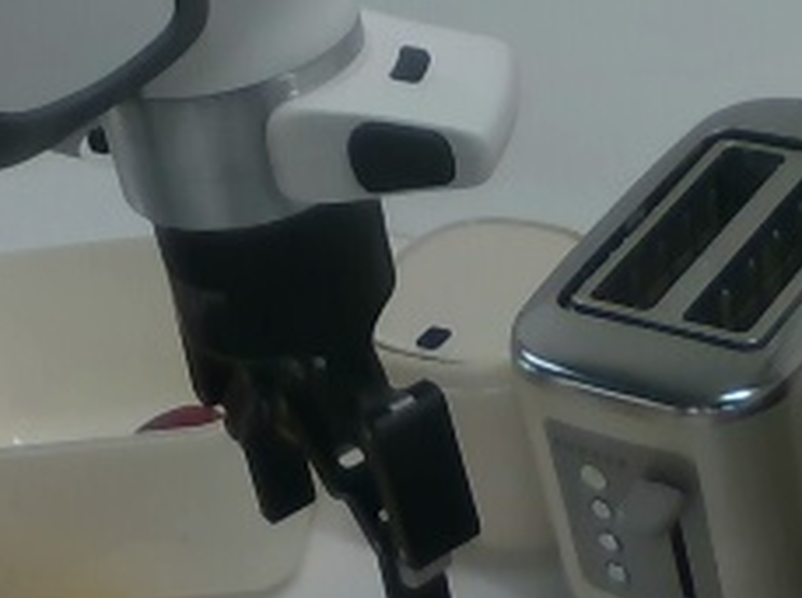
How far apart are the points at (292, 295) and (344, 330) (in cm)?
2.4
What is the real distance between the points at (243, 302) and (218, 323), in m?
0.014
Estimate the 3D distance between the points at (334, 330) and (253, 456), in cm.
12.0
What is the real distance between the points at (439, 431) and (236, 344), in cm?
7.1
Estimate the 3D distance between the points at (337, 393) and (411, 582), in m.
0.074
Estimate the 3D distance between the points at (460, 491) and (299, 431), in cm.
6.0
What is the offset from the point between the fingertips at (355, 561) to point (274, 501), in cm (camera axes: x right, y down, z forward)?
-3.1, -1.8, 2.6
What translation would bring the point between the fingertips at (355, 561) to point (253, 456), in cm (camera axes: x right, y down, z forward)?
-3.8, -3.7, 1.3
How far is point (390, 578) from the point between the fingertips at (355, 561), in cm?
5.6
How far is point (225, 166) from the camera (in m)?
0.643
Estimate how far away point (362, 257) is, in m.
0.685
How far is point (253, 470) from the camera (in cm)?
79.2
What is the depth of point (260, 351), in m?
0.685
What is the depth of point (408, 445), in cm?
67.7
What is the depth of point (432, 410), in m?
0.679
